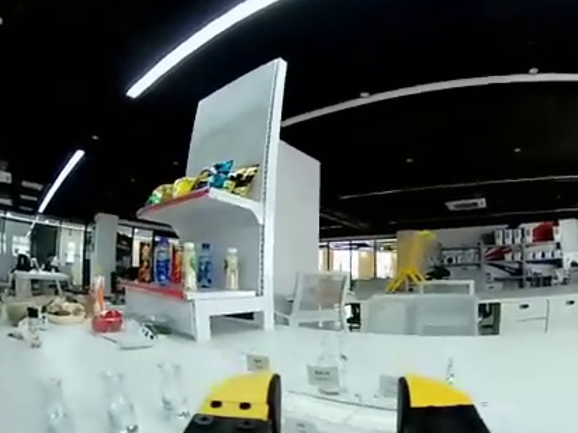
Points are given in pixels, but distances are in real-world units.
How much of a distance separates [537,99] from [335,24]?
2287 millimetres

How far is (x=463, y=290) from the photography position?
72.96 inches

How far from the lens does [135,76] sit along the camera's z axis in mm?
2614

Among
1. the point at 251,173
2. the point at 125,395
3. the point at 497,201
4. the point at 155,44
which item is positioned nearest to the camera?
the point at 125,395

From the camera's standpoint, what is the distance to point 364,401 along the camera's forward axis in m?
0.315

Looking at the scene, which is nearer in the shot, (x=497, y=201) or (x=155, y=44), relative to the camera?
(x=155, y=44)

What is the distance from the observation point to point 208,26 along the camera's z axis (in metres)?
1.686

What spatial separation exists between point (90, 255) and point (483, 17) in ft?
28.994

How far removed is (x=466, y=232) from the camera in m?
5.010

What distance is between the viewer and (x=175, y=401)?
384 mm

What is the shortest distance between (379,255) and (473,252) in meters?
1.896

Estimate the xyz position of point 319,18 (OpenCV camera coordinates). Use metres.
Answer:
(0.177, -1.635, 2.053)

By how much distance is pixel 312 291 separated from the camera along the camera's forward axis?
2.134m

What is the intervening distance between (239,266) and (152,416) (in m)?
0.924

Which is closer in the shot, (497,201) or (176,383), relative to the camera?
(176,383)

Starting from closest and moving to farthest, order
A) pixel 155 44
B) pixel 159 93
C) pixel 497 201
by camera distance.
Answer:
pixel 155 44 < pixel 159 93 < pixel 497 201

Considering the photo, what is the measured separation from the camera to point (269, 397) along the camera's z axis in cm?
7.9

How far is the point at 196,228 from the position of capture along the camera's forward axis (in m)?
1.495

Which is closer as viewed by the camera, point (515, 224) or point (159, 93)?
point (159, 93)

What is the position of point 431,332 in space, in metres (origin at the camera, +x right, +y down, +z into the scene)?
(0.538, 0.451, 0.990)

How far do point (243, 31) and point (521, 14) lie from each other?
232.4 centimetres

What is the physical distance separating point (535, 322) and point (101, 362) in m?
2.545

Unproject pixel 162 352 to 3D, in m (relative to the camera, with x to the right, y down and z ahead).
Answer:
(-0.394, 0.389, 0.763)
